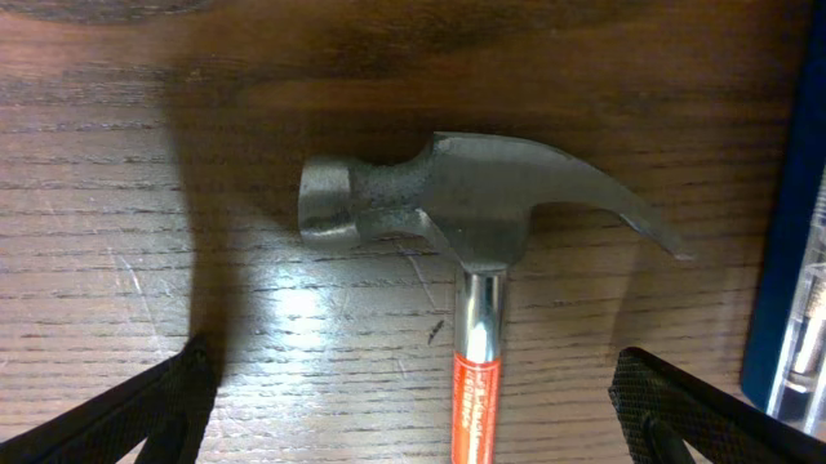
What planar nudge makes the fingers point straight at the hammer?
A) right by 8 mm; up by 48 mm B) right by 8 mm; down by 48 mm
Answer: A
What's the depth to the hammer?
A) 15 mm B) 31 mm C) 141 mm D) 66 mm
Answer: D
